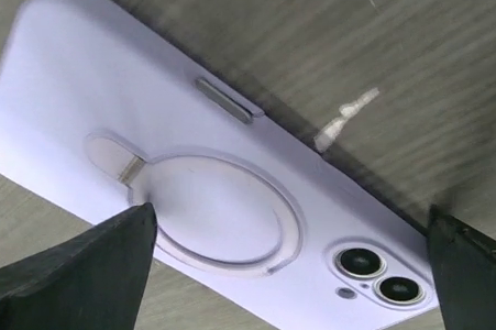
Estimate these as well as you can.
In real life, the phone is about 150 mm long.
